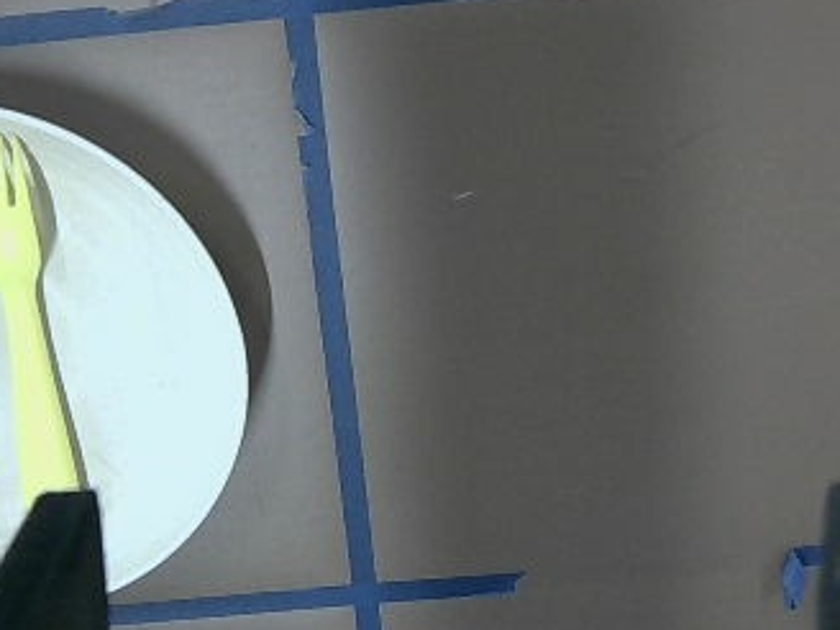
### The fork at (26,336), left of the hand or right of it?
left

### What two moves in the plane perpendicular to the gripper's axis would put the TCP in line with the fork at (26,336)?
left by 14.1 cm; down by 5.5 cm

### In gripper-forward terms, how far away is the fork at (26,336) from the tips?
around 25.8 cm

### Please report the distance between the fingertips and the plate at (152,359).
around 29.5 cm

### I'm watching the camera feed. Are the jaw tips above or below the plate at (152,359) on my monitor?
below

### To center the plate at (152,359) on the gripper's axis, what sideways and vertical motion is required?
left by 9.9 cm; down by 6.7 cm

